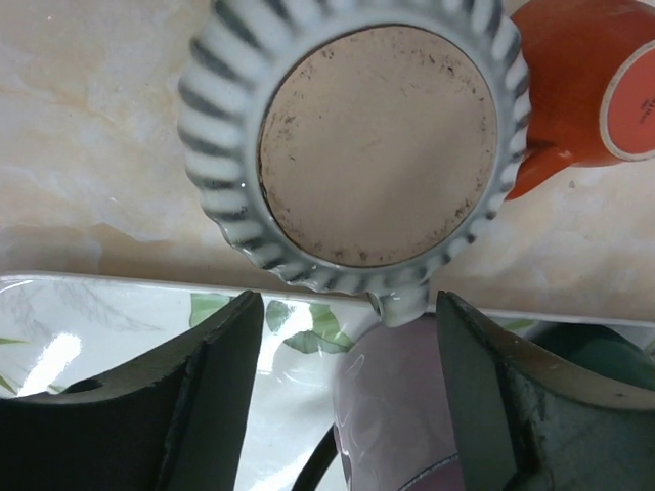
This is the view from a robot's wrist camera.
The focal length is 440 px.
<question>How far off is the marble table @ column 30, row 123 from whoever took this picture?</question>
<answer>0.161 m</answer>
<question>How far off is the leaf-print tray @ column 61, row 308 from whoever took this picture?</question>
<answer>0.191 m</answer>
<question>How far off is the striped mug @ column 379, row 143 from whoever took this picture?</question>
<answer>0.102 m</answer>
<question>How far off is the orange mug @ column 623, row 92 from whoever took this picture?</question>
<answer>0.129 m</answer>
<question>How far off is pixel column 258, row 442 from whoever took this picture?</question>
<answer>0.241 m</answer>
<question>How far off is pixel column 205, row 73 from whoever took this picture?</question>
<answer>0.100 m</answer>
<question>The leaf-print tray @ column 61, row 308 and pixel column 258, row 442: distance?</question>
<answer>0.120 m</answer>
